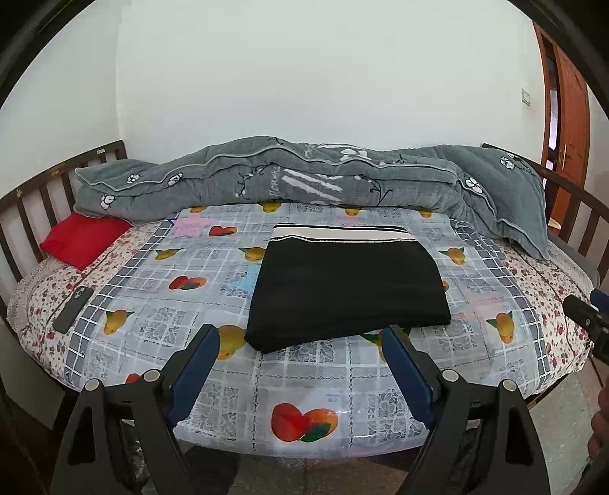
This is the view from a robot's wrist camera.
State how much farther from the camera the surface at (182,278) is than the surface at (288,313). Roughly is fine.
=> 5 inches
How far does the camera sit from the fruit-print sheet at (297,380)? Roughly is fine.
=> 11 inches
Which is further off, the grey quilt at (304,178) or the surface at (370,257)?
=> the grey quilt at (304,178)
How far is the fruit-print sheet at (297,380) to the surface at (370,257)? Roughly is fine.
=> 10 inches
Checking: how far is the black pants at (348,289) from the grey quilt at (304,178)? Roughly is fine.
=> 16 inches
